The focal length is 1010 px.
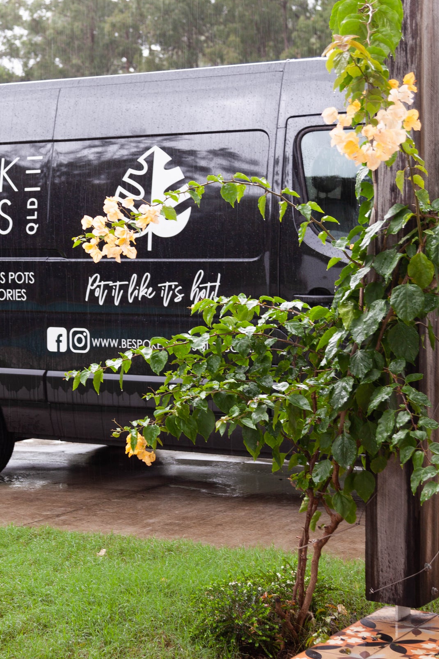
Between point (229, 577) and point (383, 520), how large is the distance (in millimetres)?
843

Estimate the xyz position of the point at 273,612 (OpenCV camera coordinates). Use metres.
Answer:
(0.20, 1.03, 3.65)

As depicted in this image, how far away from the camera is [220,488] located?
289 inches

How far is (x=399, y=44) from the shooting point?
3413mm

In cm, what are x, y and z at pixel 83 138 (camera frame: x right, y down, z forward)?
(-92, -130, 690)

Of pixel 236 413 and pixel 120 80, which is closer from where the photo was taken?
pixel 236 413

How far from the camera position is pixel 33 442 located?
32.4ft

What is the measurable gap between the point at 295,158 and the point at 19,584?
3126mm

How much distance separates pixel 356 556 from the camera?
5326 mm

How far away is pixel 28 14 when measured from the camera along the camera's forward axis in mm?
31218

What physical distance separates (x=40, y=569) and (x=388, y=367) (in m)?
2.41

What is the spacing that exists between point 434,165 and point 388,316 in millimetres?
597

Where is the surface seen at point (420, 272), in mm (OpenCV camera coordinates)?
(600, -170, 3008)

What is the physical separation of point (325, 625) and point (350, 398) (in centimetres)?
93

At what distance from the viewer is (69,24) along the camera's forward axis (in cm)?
2941

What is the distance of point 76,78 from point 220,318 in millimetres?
4008

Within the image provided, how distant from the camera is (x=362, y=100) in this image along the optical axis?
2905 mm

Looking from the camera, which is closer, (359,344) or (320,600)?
(359,344)

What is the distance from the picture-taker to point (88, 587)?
14.5 ft

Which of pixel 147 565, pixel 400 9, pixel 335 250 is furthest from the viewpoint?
pixel 335 250

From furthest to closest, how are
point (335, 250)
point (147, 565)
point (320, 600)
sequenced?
1. point (335, 250)
2. point (147, 565)
3. point (320, 600)

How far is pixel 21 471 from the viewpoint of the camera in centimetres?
820

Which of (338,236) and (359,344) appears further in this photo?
(338,236)
